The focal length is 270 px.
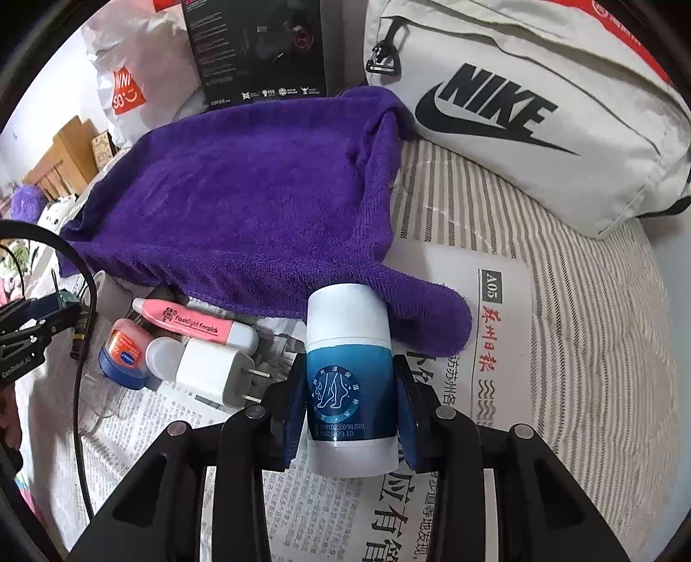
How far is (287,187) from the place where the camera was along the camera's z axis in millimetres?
187

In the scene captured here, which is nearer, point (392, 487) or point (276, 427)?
point (276, 427)

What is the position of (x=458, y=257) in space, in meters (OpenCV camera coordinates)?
(0.065, -0.022, 0.150)

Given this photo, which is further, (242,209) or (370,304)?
(242,209)

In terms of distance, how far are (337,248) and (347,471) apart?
11.9 centimetres

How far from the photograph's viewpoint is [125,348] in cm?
10.9

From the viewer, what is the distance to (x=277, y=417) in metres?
0.07

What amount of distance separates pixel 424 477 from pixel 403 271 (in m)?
0.11

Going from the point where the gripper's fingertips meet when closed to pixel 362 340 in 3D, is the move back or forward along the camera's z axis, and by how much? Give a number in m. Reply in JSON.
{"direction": "back", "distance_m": 0.034}

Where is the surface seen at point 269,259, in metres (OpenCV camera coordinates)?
(-0.037, -0.016, 0.115)

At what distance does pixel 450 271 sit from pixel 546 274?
81 mm

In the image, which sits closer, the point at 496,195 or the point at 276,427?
the point at 276,427

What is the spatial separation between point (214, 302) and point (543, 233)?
24.4 cm

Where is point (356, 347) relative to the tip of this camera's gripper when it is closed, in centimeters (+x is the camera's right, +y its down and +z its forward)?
(0.1, -1.8, -3.5)

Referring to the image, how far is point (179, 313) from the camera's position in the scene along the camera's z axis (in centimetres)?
12.6

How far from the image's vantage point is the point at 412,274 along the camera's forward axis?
0.484ft

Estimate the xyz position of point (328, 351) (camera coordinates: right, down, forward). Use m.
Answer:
(-0.008, 0.021, 0.094)

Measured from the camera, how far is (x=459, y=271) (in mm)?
145

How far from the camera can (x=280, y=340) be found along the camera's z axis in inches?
5.34

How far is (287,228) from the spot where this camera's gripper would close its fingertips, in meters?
0.10

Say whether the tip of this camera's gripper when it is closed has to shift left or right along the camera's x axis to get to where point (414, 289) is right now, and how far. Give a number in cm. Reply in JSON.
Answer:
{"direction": "right", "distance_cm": 2.4}

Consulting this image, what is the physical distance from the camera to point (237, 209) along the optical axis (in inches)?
7.09

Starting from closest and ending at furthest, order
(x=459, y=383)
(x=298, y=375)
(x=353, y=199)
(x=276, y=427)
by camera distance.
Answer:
(x=276, y=427)
(x=298, y=375)
(x=459, y=383)
(x=353, y=199)

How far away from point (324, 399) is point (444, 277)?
9.6 centimetres

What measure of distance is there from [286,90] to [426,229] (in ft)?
1.00

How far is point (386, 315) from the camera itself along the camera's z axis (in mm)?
110

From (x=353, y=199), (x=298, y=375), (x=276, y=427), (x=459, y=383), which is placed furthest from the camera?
(x=353, y=199)
